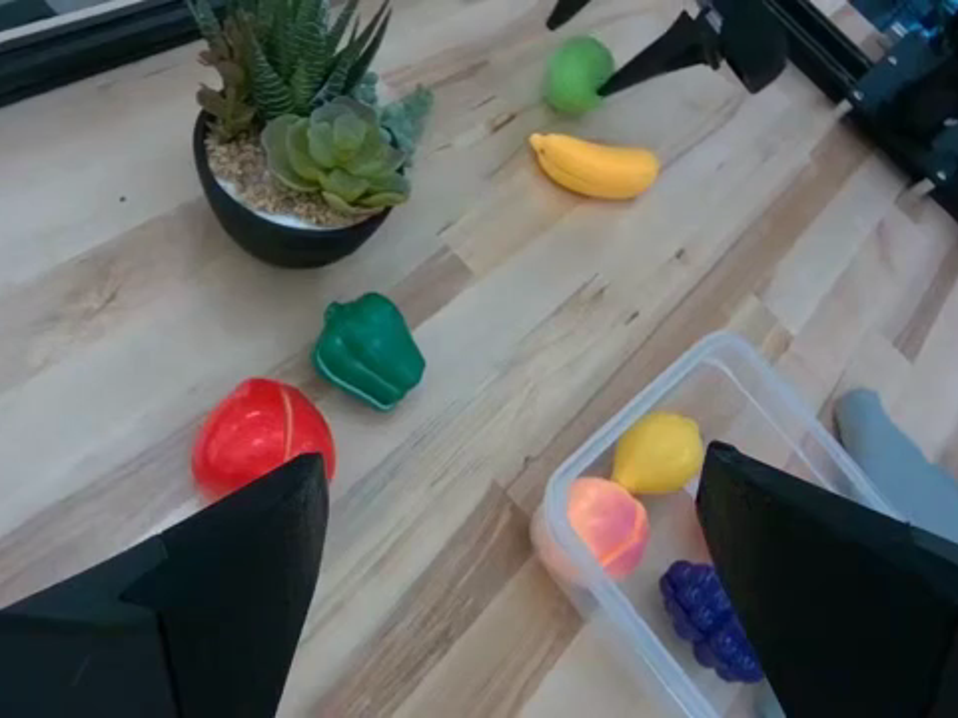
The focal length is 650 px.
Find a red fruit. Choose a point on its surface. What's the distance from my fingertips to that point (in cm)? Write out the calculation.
Where the fingertips would meet: pixel (508, 479), depth ≈ 11.0 cm
Red fruit: pixel (264, 427), depth ≈ 26.4 cm
Forward = object depth - fingertip depth = 26.4 - 11.0 = 15.4 cm
Right of the fingertips ≈ -8.5 cm
Down from the fingertips ≈ 0.6 cm
Distance = √(forward² + right² + down²) = √(15.4² + (-8.5)² + 0.6²) = 17.6 cm
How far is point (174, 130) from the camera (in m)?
0.364
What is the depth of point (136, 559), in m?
0.069
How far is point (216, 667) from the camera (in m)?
0.069
